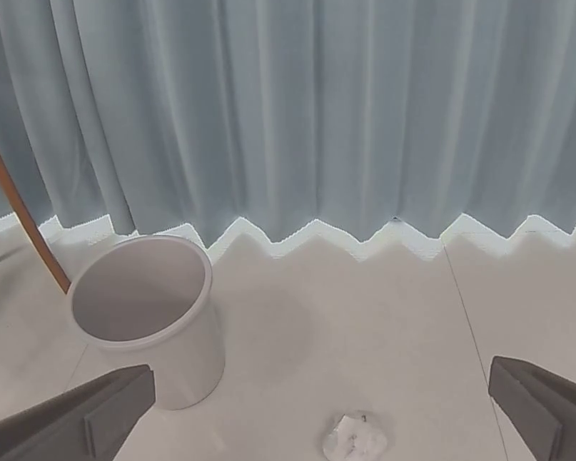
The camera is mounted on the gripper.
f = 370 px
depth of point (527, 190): 74 cm.
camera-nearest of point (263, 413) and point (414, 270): Point (263, 413).
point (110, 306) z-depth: 61 cm.
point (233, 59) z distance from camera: 71 cm.
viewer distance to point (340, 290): 80 cm.
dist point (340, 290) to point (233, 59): 54 cm.
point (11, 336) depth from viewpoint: 74 cm.
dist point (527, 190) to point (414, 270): 32 cm.
